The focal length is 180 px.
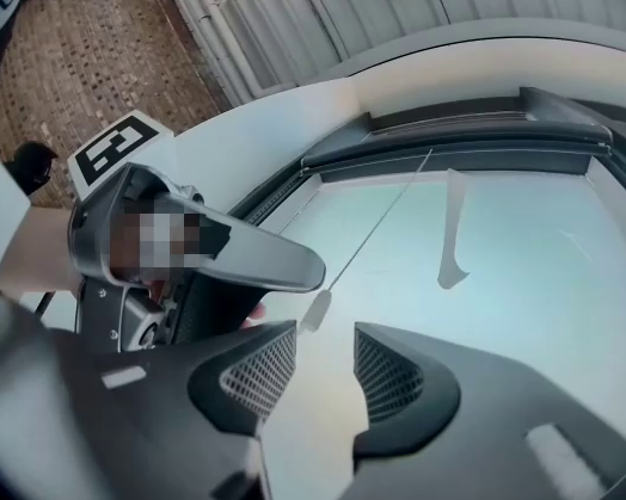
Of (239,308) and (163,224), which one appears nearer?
(163,224)

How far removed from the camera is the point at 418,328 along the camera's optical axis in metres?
0.18

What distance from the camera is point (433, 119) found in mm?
662

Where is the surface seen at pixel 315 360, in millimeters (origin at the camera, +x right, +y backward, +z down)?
(2, -208, 139)

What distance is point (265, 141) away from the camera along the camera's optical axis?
1.638 feet

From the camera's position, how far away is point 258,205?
0.47m

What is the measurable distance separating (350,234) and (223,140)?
0.42 metres

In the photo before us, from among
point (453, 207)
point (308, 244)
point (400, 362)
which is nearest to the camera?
point (400, 362)

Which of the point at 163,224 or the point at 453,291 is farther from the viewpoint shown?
the point at 453,291

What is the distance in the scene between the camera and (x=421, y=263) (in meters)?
0.23

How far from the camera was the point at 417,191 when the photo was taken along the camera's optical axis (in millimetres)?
330

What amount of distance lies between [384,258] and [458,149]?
0.28 m

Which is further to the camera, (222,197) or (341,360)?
(222,197)

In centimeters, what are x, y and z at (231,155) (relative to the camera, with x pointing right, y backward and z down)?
(-22.9, -43.5, -25.4)

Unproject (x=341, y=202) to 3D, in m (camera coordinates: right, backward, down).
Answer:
(0.072, -0.446, -0.123)

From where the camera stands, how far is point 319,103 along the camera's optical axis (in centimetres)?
62.4

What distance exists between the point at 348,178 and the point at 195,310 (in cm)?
50.1

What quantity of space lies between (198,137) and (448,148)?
0.58 m

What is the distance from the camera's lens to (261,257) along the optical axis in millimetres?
91

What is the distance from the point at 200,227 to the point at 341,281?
229 millimetres

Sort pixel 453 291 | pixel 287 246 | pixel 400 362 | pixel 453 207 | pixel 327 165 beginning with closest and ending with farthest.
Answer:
pixel 400 362 → pixel 287 246 → pixel 453 291 → pixel 453 207 → pixel 327 165

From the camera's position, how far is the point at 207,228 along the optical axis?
0.260ft

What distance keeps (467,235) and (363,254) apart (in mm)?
166
